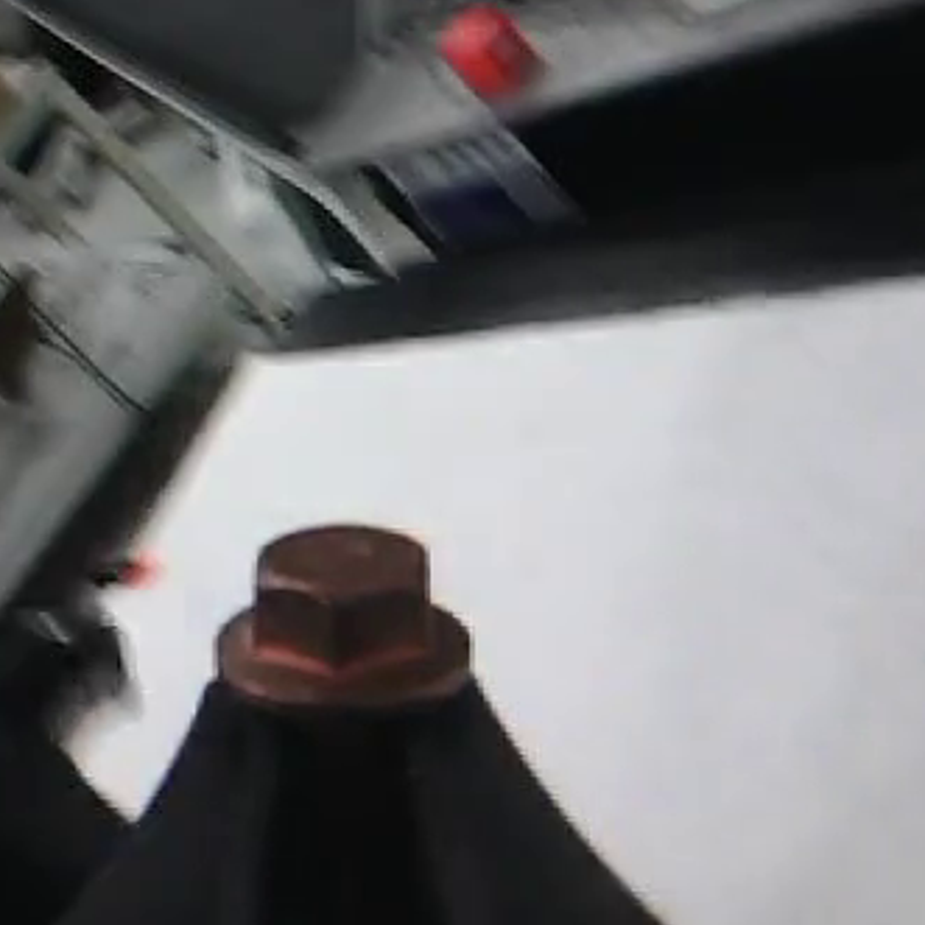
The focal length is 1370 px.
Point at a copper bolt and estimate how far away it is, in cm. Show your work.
Location: (342, 610)
Endpoints: (345, 526), (345, 708)
Apparent size = 708 - 526 = 182 px
Real size: about 1.3 cm
Depth = focal length * real size / apparent size = 1370 * 1.3 / 182 = 9.8 cm
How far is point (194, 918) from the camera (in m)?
0.079
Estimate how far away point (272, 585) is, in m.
0.097
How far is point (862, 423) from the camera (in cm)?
40.3
